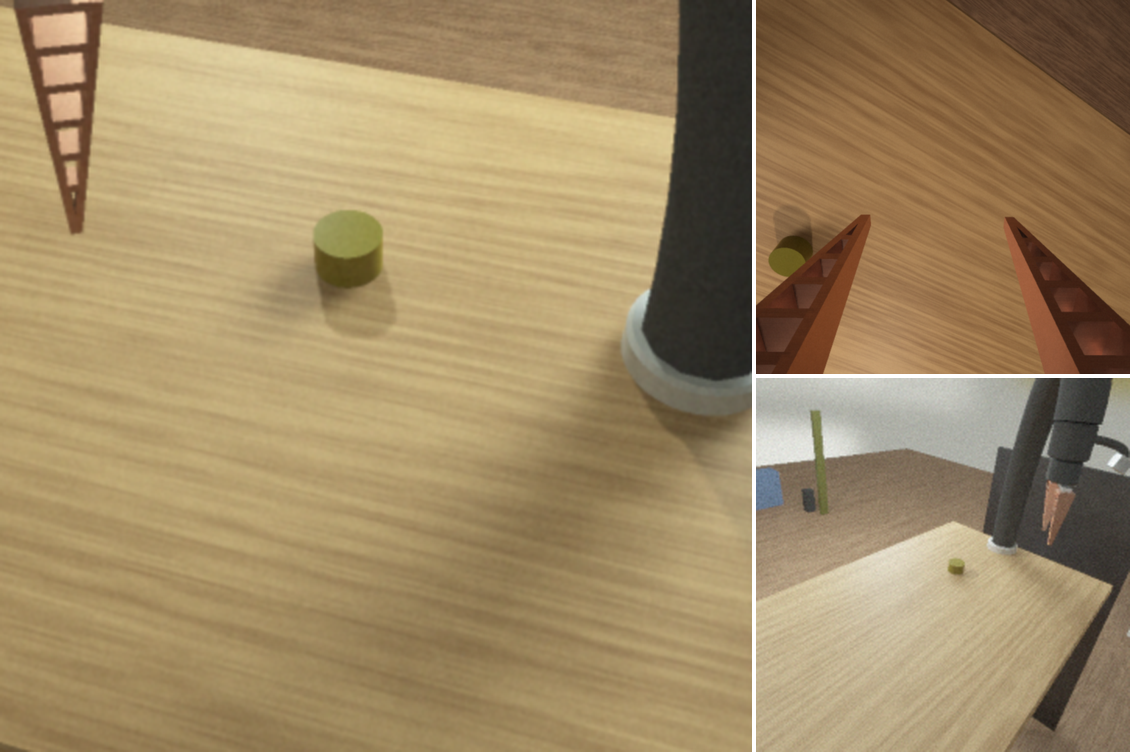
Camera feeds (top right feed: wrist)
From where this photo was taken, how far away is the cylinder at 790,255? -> 36.1 cm
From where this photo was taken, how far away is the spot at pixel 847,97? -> 31.7 cm
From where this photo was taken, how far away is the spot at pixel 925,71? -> 31.0 cm
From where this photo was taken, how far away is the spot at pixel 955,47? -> 30.3 cm
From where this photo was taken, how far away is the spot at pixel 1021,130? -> 34.0 cm
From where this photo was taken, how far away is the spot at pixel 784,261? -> 36.4 cm
